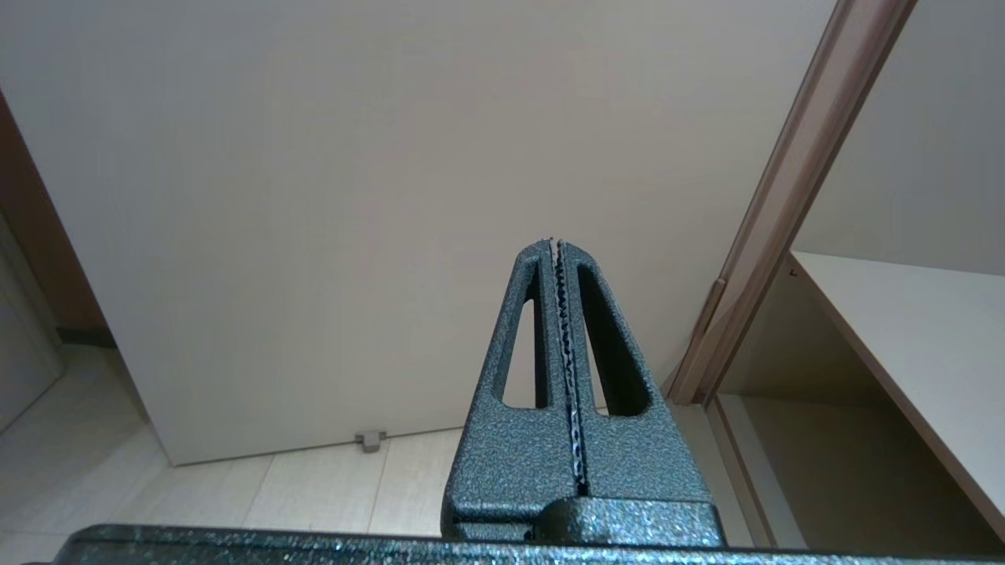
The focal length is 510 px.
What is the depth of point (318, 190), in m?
0.610
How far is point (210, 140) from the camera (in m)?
0.551
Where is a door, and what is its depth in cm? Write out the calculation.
Location: (354, 195)
Opposite edges: (67, 231), (736, 231)
Size in pixels = 736 - 67 = 669 px
Physical size: about 88.7 cm
Depth = focal length * physical size / size in pixels = 510 * 88.7 / 669 = 67.6 cm
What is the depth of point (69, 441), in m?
0.861
